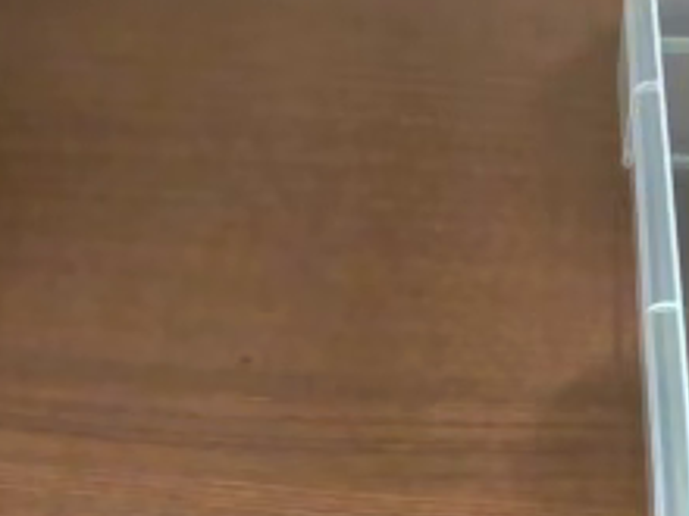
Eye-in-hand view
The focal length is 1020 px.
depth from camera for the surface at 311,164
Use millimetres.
The depth is 481 mm.
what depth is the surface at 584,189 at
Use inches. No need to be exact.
The surface at 584,189 sits about 18 in away.
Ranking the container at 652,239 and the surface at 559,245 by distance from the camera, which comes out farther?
My answer is the surface at 559,245.
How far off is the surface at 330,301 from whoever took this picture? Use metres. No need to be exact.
I'd estimate 0.44 m.
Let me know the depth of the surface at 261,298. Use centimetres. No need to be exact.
The depth is 45 cm.
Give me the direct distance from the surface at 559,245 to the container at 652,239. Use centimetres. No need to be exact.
The distance is about 15 cm.
